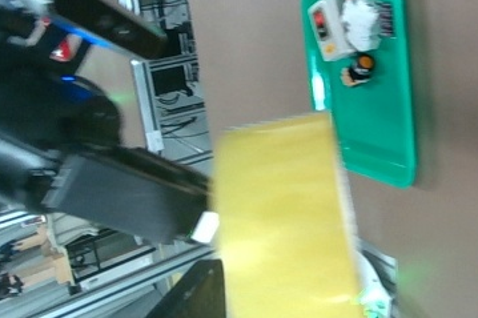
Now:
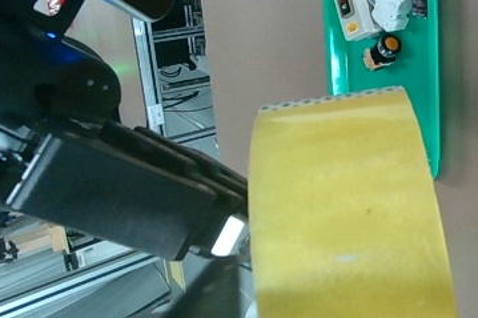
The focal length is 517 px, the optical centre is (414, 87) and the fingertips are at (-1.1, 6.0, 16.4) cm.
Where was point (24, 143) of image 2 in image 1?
[54, 161]
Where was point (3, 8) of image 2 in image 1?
[30, 60]
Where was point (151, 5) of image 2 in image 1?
[145, 49]
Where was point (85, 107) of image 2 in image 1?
[97, 133]
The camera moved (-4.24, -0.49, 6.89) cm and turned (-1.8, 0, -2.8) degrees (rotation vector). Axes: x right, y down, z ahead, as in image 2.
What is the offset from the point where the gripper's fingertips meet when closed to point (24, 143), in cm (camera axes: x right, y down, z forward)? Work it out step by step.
Same point in image 1: (54, 161)
Lens distortion: too large to triangulate
Depth by eye ≈ 22.0 cm
Right of the camera ≈ -16.8 cm
Down from the camera ≈ 2.4 cm
Offset = (right, down, depth) − fingertips = (-16.8, 2.4, 22.0) − (-1.1, 6.0, 16.4) = (-15.7, -3.6, 5.6) cm
If I closed now, would that point be between the fingertips? no
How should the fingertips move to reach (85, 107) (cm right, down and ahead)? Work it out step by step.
Same point in image 1: (97, 133)
Lens distortion: too large to triangulate
Depth by eye ≈ 23.5 cm
Right of the camera = (x − centre x) × depth ÷ focal length = (85 − 414) × 23.5 ÷ 517 = -15.0 cm
Down from the camera = (y − centre y) × depth ÷ focal length = (107 − 87) × 23.5 ÷ 517 = 0.9 cm
Offset = (right, down, depth) − fingertips = (-15.0, 0.9, 23.5) − (-1.1, 6.0, 16.4) = (-13.9, -5.1, 7.1) cm
If I closed now, would that point be between the fingertips? no
